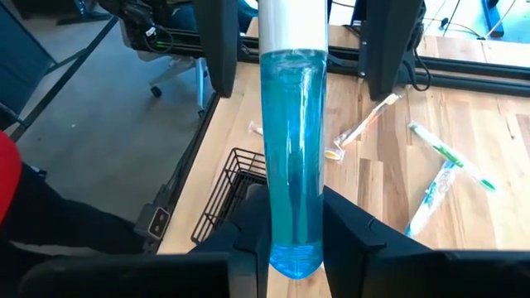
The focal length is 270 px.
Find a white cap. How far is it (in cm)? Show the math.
Position in the image: (293, 25)
Opposite edges: (259, 27), (327, 27)
Size in pixels = 327 - 259 = 68 px
Physical size: about 2.1 cm
Distance from the camera = focal length * physical size / size in pixels = 270 * 2.1 / 68 = 8.3 cm
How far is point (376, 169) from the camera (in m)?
0.506
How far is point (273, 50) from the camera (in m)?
0.080
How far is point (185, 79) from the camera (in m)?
1.835
